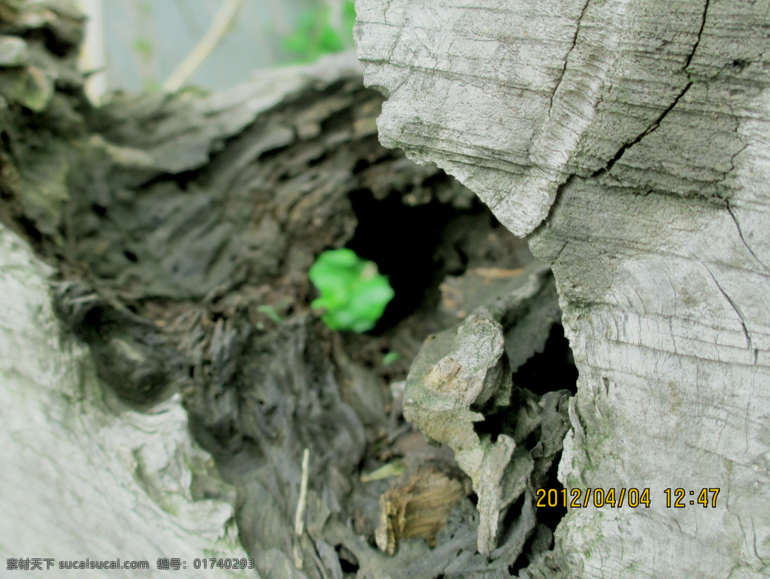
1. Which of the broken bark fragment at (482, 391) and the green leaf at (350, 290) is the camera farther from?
The green leaf is deeper.
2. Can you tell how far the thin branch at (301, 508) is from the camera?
The depth is 316 mm.
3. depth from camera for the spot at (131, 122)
Estimated at 439 mm.
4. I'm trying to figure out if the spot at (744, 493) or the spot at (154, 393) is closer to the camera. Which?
The spot at (744, 493), I think.
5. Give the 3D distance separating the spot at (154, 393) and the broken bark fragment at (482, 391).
I get 170 mm.
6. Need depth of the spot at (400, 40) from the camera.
237 mm, roughly.
